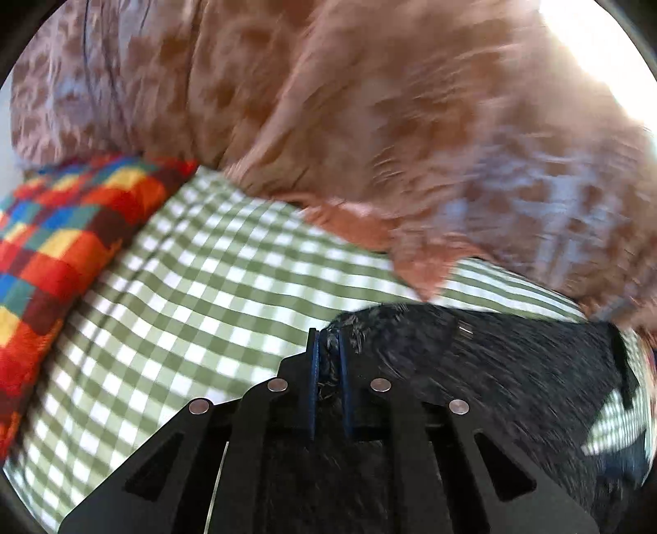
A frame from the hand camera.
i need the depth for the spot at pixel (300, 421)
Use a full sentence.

The camera is separated from the spot at pixel (300, 421) by 2.5 inches.

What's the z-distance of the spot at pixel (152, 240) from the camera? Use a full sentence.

From the look of it, the spot at pixel (152, 240) is 9.1 inches from the camera.

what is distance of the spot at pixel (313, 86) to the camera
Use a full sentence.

The depth at the spot at pixel (313, 86) is 7.6 inches.

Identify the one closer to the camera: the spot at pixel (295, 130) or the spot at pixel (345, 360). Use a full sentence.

Looking at the spot at pixel (295, 130) and the spot at pixel (345, 360), what sits nearer the lens is the spot at pixel (345, 360).

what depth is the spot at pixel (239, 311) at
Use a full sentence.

Seen from the camera, the spot at pixel (239, 311) lies at a depth of 8.5 inches.

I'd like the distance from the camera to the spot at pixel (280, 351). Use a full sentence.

The camera is separated from the spot at pixel (280, 351) by 7.9 inches.

